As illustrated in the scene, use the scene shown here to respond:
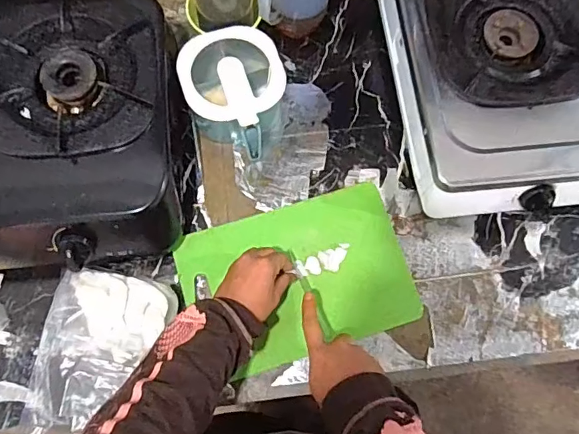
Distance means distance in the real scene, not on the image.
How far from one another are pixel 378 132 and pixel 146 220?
36.2 cm

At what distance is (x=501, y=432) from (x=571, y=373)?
290mm

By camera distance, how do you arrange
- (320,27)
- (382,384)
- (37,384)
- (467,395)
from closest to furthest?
(382,384)
(37,384)
(320,27)
(467,395)

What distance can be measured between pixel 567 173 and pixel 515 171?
75 mm

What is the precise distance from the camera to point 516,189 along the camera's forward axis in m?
0.634

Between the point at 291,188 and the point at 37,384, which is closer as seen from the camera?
the point at 37,384

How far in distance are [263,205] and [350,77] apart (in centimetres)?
25.5

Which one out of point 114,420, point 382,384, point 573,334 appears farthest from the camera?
point 573,334

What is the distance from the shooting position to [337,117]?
74.7 centimetres

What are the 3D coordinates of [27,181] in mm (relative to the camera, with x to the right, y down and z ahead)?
(-573, -78, 1068)

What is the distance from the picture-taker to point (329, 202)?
2.287 ft

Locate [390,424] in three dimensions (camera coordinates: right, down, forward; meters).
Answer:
(0.094, 0.195, 0.459)

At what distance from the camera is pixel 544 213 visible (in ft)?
2.063

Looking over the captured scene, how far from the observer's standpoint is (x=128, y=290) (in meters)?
0.617

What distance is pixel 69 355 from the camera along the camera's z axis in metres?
0.606

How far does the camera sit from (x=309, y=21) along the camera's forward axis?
0.770 metres

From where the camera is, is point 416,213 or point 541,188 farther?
point 416,213

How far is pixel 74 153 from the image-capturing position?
58.4 centimetres

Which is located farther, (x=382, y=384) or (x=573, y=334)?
(x=573, y=334)

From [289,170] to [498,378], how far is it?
1.133 meters

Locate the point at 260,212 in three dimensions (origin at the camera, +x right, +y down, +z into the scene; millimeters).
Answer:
(-41, -6, 696)

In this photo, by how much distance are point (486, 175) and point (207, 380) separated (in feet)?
1.316

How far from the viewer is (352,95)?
2.497 feet
